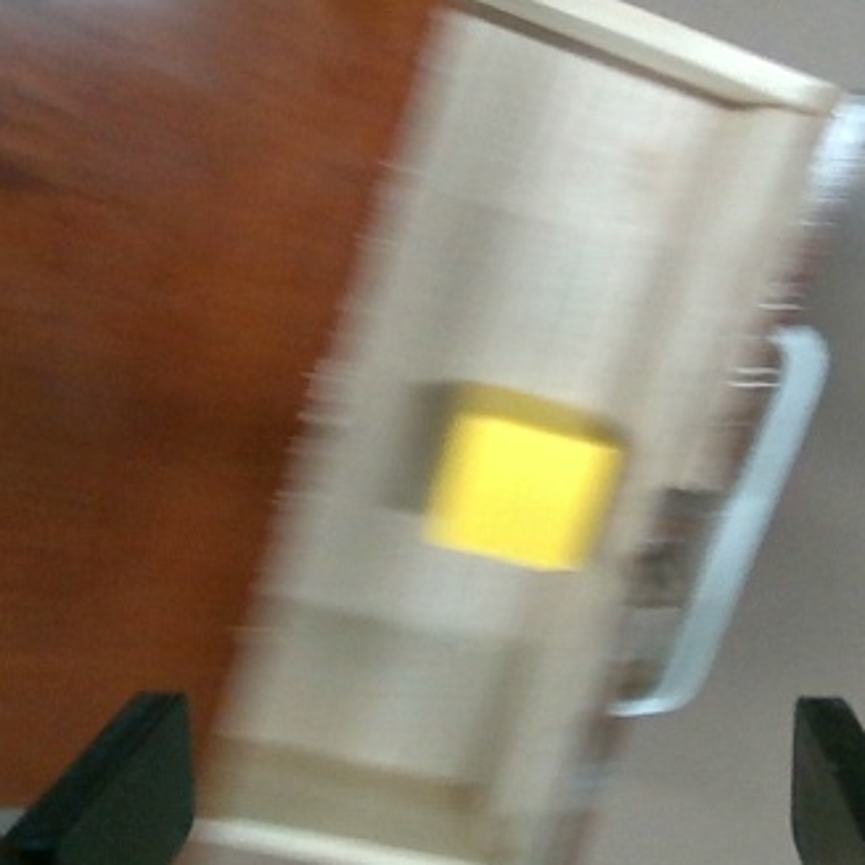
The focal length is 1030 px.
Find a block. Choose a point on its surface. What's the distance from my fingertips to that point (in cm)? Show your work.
Where the fingertips would meet: pixel (491, 750), depth ≈ 16.4 cm
Block: pixel (525, 477), depth ≈ 35.5 cm
Forward = object depth - fingertip depth = 35.5 - 16.4 = 19.1 cm
Right of the fingertips ≈ 0.0 cm
Down from the fingertips ≈ -2.3 cm
Distance = √(forward² + right² + down²) = √(19.1² + 0.0² + (-2.3)²) = 19.2 cm
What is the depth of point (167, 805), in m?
0.145
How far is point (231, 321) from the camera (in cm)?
28.8
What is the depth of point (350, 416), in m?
0.386
